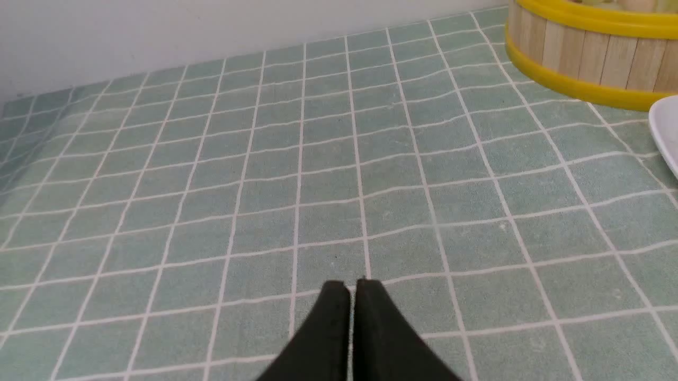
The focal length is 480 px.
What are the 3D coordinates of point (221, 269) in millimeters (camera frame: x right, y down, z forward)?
(-80, 49, 321)

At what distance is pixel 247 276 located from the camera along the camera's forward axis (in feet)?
1.025

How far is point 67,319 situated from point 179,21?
367mm

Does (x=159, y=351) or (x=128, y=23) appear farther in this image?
(x=128, y=23)

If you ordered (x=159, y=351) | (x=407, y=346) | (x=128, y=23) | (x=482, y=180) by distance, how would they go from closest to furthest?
1. (x=407, y=346)
2. (x=159, y=351)
3. (x=482, y=180)
4. (x=128, y=23)

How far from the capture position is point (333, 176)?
1.220 feet

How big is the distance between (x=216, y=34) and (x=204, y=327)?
0.386 m

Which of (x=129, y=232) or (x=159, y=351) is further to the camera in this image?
(x=129, y=232)

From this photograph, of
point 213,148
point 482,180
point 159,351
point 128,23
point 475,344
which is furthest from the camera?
point 128,23

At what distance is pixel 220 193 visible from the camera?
383mm

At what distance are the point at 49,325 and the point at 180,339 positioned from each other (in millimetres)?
99

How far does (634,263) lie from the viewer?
0.269 m

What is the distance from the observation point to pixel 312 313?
97 millimetres

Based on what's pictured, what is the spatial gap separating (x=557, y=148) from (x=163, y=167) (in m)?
0.325

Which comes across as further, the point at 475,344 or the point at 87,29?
the point at 87,29

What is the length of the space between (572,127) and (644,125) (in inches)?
1.96

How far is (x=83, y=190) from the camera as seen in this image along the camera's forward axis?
1.389 ft

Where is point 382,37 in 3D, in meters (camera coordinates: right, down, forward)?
(0.047, -0.179, 0.540)

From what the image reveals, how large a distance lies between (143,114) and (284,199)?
0.795ft

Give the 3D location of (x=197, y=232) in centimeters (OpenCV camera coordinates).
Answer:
(-10.6, 2.6, 35.3)

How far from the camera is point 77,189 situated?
1.407 ft

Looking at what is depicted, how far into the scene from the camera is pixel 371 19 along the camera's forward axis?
1.820 ft

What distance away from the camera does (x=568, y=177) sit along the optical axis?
327 mm
